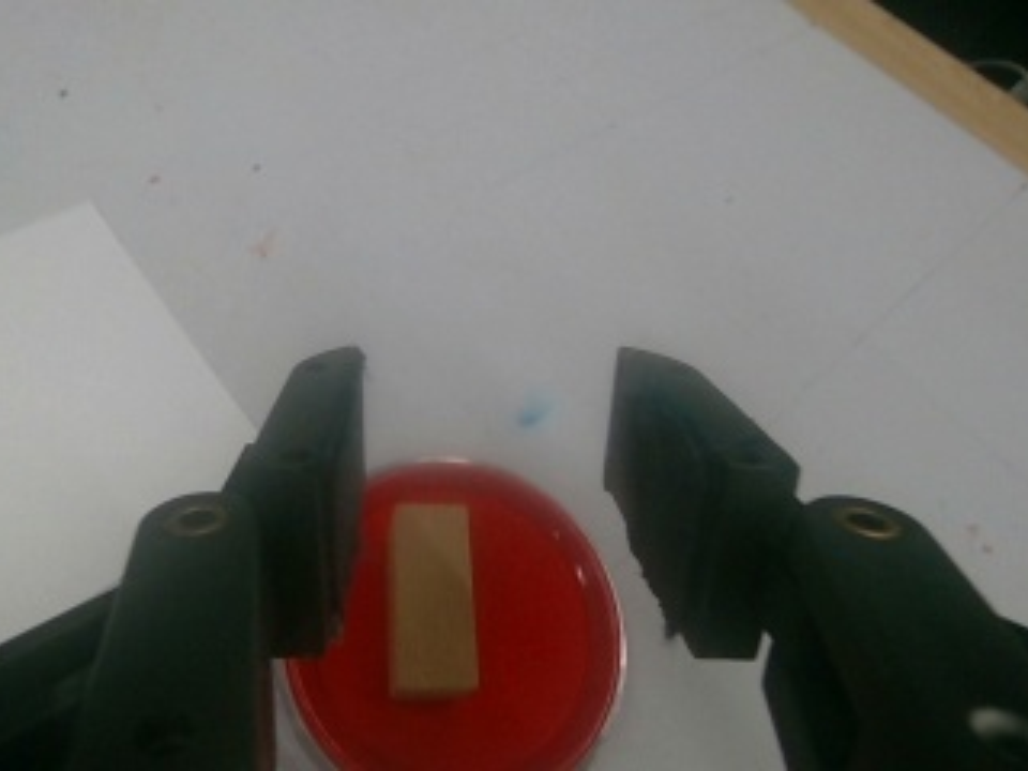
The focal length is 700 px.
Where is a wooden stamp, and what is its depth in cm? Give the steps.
Position in the image: (432, 599)
Edges: (429, 505), (434, 697)
Size in the image = sqrt((434 - 429)^2 + (697 - 505)^2) = 192 px
True size: about 3.6 cm
Distance = focal length * true size / size in the image = 700 * 3.6 / 192 = 13.1 cm
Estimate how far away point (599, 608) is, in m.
0.160
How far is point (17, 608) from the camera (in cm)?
15.3
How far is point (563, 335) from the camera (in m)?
0.216
